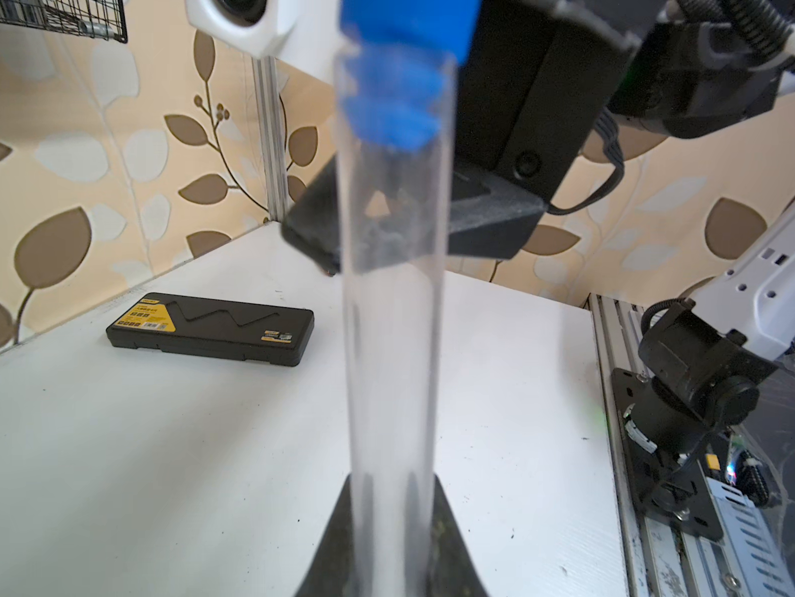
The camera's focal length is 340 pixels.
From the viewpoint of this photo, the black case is 17.2 inches away.
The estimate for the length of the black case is 9.9 inches.
